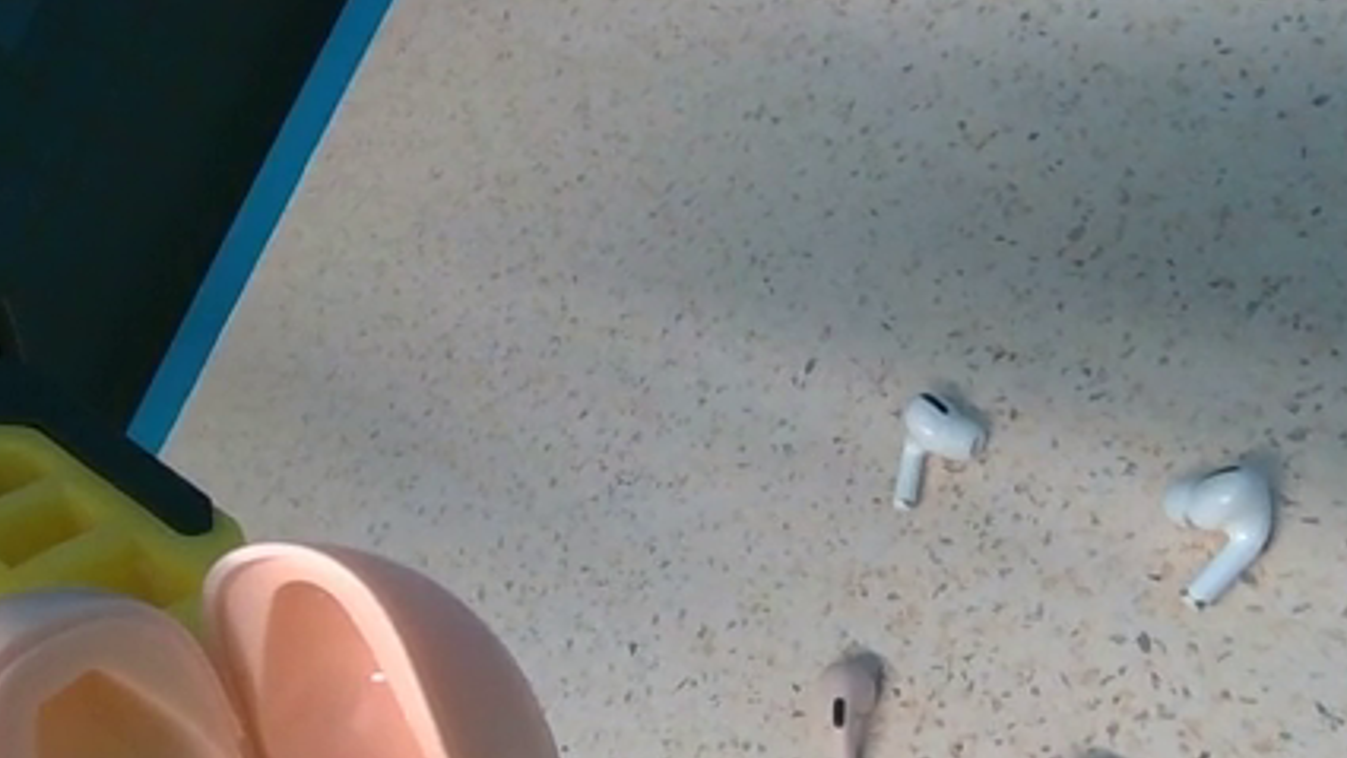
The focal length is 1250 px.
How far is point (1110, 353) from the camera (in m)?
0.321
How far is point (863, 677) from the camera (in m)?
0.328
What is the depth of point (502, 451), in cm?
48.1
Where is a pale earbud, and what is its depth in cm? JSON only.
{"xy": [1228, 499], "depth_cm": 27.4}
